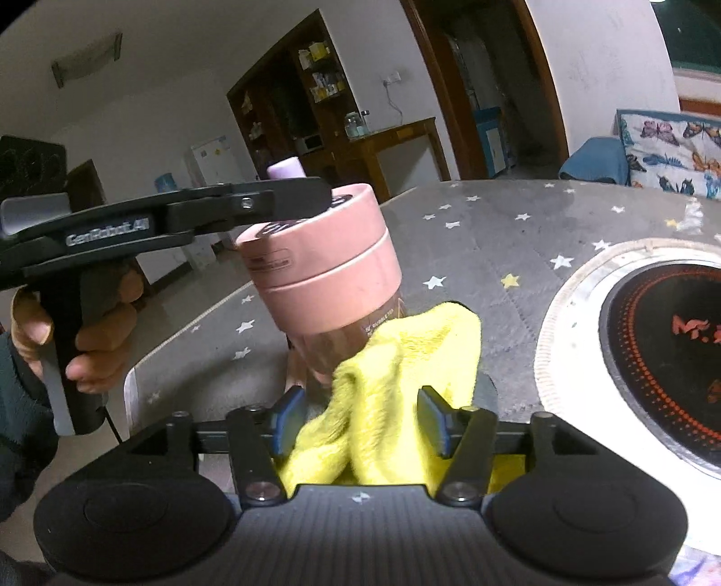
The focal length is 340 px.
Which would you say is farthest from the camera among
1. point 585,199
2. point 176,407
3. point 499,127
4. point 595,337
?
point 499,127

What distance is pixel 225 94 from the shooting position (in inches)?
139.45

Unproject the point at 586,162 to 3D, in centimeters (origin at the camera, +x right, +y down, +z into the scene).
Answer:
(91.6, -61.2, 103.2)

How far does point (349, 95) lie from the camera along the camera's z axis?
260.3 centimetres

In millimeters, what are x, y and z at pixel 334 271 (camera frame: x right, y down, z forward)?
(-13, -21, 167)

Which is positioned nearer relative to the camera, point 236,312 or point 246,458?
point 246,458

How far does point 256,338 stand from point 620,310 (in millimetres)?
371

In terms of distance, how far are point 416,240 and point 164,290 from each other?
416.1 centimetres

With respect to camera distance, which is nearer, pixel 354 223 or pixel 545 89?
pixel 354 223

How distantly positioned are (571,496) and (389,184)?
3.078 meters

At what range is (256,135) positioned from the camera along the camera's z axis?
3804 mm

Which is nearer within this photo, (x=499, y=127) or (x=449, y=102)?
(x=449, y=102)

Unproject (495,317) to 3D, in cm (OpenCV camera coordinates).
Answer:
(11.4, 0.3, 26.7)

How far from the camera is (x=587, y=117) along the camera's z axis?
54.29 inches

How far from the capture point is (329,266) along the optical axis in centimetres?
16.5

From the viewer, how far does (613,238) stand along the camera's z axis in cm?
29.9

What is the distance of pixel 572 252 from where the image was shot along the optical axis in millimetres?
305

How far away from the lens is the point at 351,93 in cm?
253.9

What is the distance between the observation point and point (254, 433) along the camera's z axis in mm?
80

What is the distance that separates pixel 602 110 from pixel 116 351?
2.236 metres

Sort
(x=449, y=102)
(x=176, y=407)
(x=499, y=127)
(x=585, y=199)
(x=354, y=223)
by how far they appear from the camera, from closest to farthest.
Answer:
1. (x=354, y=223)
2. (x=176, y=407)
3. (x=585, y=199)
4. (x=449, y=102)
5. (x=499, y=127)

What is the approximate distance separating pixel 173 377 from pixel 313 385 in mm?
215

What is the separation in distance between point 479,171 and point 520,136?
66.30 inches
